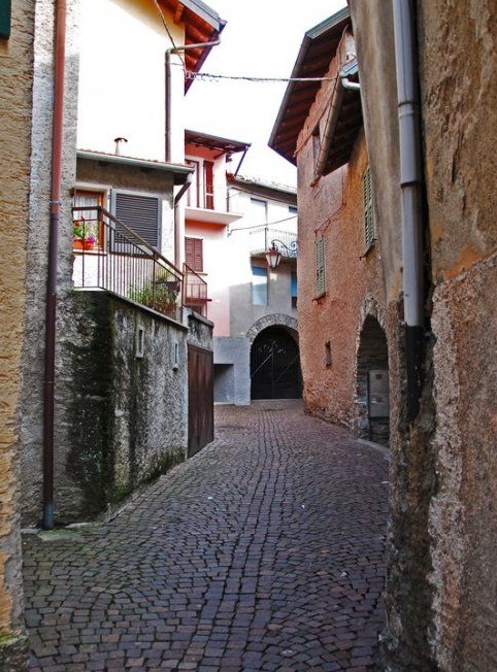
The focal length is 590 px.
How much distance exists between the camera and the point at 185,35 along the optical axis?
13.5 meters

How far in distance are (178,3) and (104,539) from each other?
1168cm

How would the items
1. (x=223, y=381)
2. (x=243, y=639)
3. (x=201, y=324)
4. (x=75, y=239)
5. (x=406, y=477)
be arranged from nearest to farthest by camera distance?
(x=406, y=477) < (x=243, y=639) < (x=75, y=239) < (x=201, y=324) < (x=223, y=381)

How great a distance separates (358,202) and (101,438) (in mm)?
7638

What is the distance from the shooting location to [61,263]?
5737 millimetres

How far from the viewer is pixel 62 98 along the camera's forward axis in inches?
235

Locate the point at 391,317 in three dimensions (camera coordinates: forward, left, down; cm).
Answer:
(275, -67, -8)

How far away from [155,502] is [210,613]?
119 inches

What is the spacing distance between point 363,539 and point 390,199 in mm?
3057

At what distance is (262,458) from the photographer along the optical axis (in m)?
9.26

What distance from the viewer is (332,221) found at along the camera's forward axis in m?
14.1

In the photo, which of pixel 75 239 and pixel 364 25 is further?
pixel 75 239

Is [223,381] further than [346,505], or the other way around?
[223,381]

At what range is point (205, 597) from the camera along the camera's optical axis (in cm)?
369

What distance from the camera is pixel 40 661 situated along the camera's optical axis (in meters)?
2.86

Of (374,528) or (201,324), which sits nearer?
(374,528)

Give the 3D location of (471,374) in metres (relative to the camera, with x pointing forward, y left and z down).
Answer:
(1.97, -0.75, 0.13)

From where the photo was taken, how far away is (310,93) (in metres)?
16.0

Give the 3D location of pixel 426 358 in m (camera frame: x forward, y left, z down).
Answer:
(2.40, -0.73, 0.09)

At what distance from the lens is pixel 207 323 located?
1200 cm

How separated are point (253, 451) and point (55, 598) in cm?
653

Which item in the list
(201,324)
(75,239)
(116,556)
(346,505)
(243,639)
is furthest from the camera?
(201,324)

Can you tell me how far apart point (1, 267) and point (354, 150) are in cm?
1006
